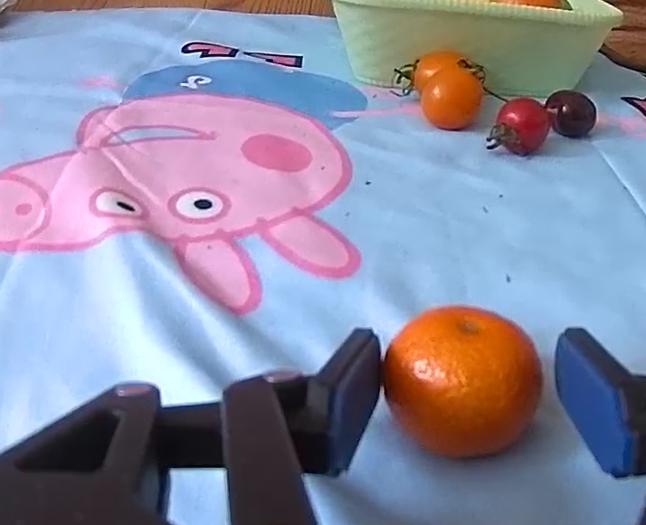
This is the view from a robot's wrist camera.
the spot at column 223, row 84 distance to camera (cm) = 35.4
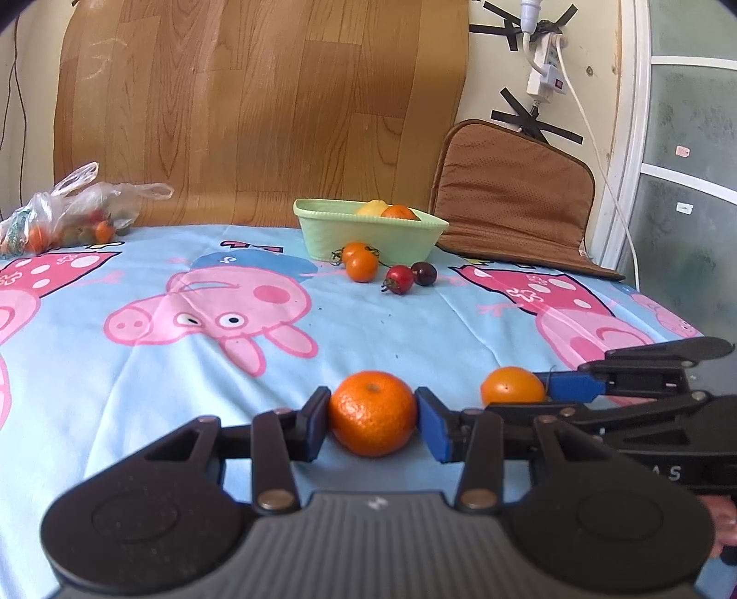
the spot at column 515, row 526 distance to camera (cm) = 4.8
